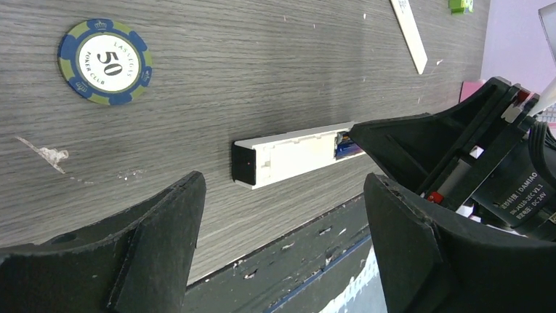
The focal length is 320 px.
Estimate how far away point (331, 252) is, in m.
0.33
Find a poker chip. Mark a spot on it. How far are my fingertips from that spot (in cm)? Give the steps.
Where the fingertips would meet: at (289, 177), depth ≈ 14.9 cm
Poker chip: at (104, 54), depth ≈ 14.6 cm
Forward = object depth - fingertip depth = 14.6 - 14.9 = -0.3 cm
Right of the fingertips ≈ -8.7 cm
Down from the fingertips ≈ -5.8 cm
Distance = sqrt(forward^2 + right^2 + down^2) = sqrt((-0.3)^2 + (-8.7)^2 + (-5.8)^2) = 10.5 cm
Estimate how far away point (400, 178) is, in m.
0.25
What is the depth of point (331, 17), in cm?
27.1
